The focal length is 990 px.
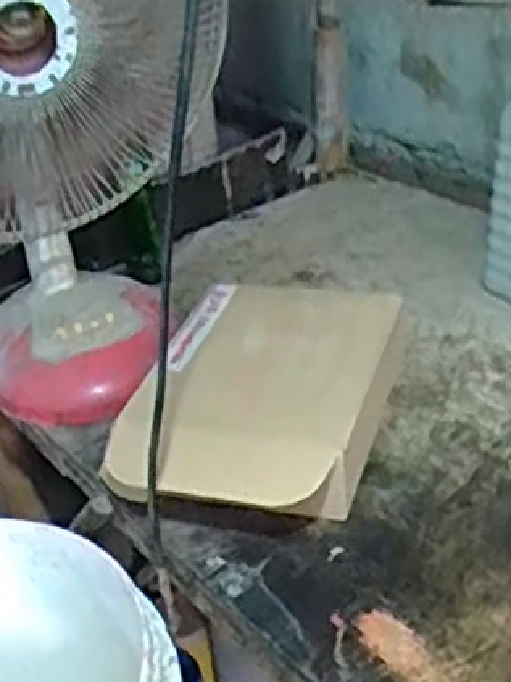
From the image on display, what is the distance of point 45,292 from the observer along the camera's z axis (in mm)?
1102

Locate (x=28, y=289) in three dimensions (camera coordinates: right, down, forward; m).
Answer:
(-0.259, -0.059, 1.117)

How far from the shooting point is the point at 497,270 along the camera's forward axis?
1115 millimetres

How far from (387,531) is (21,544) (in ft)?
1.197

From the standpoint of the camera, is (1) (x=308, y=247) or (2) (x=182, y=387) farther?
(1) (x=308, y=247)

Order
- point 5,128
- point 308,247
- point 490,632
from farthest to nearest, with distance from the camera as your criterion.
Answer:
point 308,247, point 5,128, point 490,632

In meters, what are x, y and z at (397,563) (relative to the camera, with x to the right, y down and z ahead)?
(0.111, 0.176, 0.784)

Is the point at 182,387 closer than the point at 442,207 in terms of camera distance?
Yes

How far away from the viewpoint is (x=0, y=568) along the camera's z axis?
971 millimetres

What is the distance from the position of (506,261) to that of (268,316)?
28.5cm

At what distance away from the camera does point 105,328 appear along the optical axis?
1.035 metres

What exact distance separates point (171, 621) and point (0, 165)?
44.2cm

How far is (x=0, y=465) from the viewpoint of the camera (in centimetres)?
124.9

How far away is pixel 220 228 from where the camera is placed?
1.357m

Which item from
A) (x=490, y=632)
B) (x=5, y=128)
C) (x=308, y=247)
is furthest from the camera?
(x=308, y=247)

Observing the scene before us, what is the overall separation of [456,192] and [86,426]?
70.9 centimetres

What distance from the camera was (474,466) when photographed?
2.896 feet

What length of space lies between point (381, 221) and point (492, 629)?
0.718 m

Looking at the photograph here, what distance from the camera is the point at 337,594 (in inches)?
30.04

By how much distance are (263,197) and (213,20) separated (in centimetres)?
54.6

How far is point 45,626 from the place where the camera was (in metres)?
0.996

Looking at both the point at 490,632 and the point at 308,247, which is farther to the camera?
the point at 308,247

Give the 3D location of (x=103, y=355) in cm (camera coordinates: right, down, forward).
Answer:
(-15.7, 1.5, 102.0)
